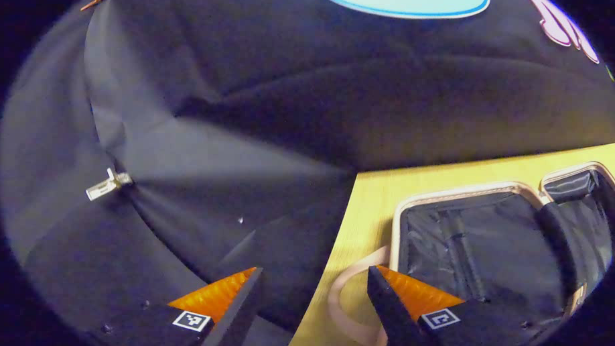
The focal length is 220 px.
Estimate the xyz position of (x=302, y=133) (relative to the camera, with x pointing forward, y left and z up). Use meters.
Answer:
(0.373, 0.009, 0.077)

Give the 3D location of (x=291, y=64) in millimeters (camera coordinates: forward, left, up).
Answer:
(267, 24, 172)

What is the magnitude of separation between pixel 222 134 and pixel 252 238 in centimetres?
23.9

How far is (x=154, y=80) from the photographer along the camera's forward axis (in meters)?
0.28

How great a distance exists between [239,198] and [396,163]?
32.3 cm

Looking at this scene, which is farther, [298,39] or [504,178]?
[504,178]

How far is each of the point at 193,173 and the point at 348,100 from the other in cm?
29.8

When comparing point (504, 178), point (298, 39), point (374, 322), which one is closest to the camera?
point (374, 322)

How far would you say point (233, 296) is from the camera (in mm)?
94

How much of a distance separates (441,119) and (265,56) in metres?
0.30

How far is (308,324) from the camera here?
0.606ft

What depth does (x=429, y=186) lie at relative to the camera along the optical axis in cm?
36.5

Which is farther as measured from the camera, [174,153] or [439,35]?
[174,153]

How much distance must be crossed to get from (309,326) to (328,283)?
0.07m

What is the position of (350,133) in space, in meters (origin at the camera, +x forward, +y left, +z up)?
(0.366, -0.074, 0.079)

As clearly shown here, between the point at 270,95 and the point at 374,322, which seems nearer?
the point at 374,322

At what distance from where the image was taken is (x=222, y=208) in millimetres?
387

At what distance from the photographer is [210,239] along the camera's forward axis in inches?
14.75

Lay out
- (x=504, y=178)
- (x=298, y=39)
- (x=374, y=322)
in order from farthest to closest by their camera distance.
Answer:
(x=504, y=178)
(x=298, y=39)
(x=374, y=322)

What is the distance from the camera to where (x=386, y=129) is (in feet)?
1.13

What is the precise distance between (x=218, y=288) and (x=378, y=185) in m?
0.37

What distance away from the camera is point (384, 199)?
36.7 cm

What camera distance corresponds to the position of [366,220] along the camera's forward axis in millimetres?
330
